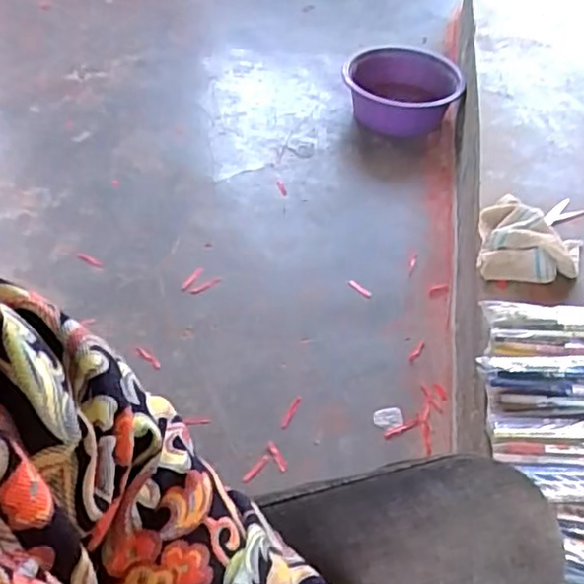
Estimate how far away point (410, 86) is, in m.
1.43
